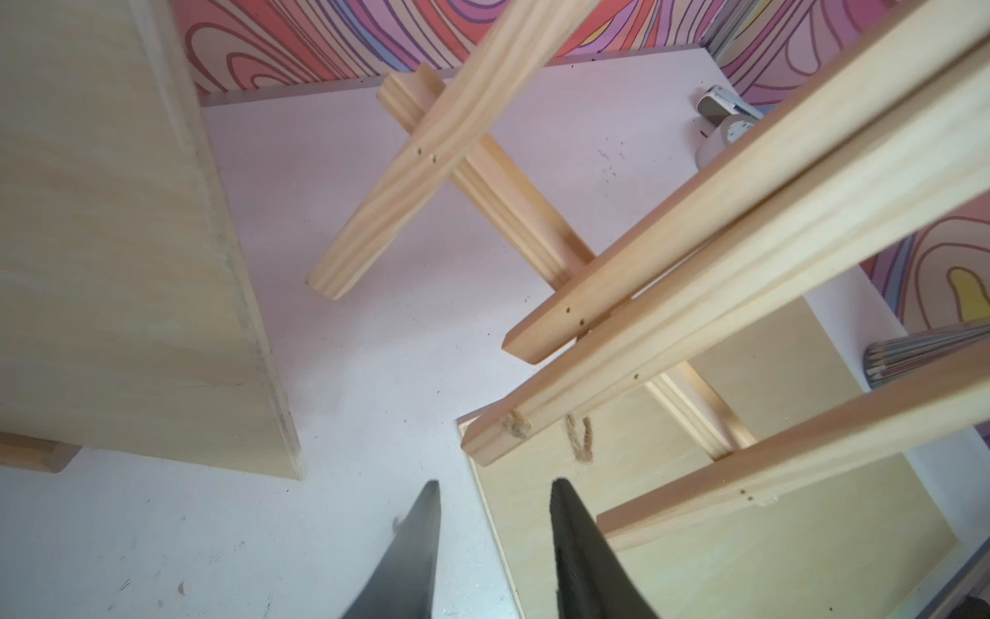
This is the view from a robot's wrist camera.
Question: Give me the fingertip distance to the crossbar at column 514, row 209.
Answer: 84 millimetres

